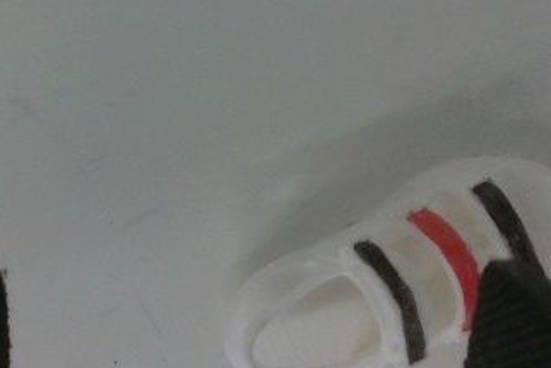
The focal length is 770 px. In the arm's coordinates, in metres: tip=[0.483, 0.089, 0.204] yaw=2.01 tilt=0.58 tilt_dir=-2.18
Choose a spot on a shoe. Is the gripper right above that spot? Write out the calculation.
Shoe: at (418, 279)
Going straight down, the gripper lands at: (351, 262)
Offset right in the picture: about 0.021 m
Offset up in the picture: about -0.004 m
Picture right, in the arm's axes = (cos(yaw), sin(yaw)) = (cos(2.01), sin(2.01)) = (-0.425, 0.905)
Picture up, in the arm's axes = (-sin(yaw), cos(yaw)) = (-0.905, -0.425)
Move = offset right * picture right + offset up * picture up = 0.021 * (-0.425, 0.905) + (-0.004) * (-0.905, -0.425) = (-0.005, 0.021) m
Goal = tip + move = (0.483, 0.089) + (-0.005, 0.021) = (0.478, 0.110) m
Distance to move = sqrt((-0.005)^2 + 0.021^2) = 0.022 m
Lined up (within 0.02 m)? 0.022 >= 0.02, so no
